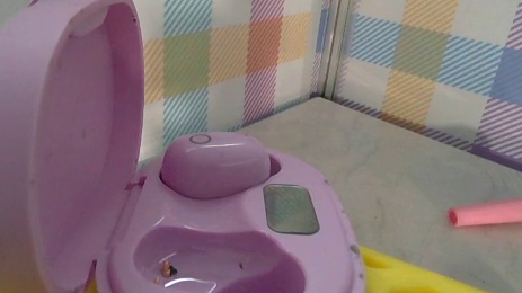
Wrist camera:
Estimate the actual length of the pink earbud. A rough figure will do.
about 2 cm
